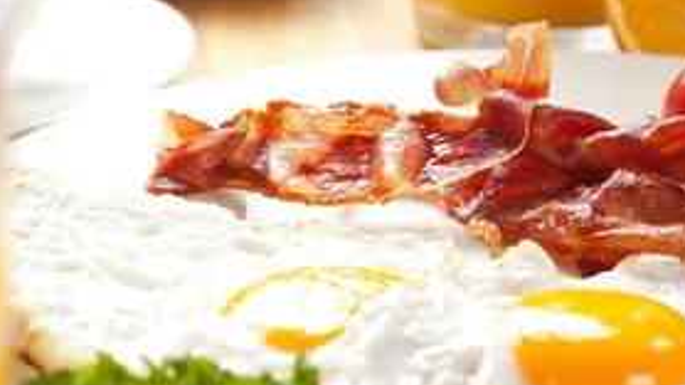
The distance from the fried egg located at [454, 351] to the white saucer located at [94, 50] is 28.1 cm.
